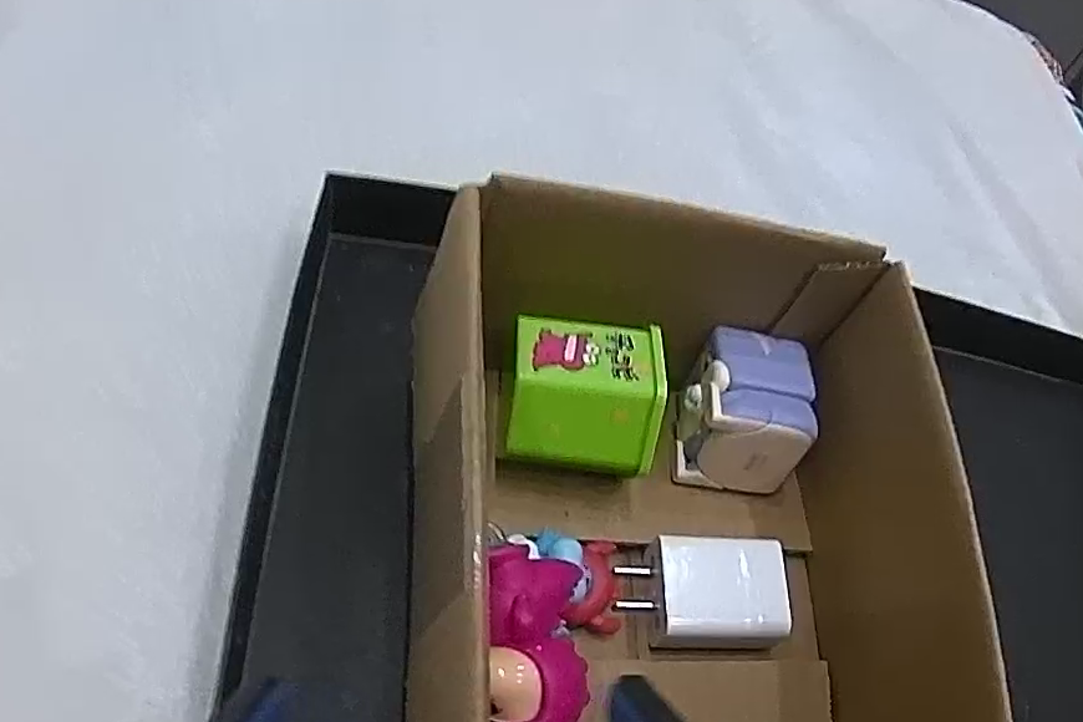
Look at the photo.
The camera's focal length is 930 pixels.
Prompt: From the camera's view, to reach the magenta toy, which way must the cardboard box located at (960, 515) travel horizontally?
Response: Left.

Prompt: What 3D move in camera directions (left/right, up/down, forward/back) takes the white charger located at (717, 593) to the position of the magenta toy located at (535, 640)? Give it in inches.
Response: Left: 2.6 inches, down: 0.3 inches, back: 1.6 inches.

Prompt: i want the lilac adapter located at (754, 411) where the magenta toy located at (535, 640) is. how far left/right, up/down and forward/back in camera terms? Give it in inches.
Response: Left: 3.1 inches, down: 2.7 inches, back: 1.7 inches.

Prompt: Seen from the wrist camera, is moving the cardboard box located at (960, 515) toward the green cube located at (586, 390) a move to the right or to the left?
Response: Left.

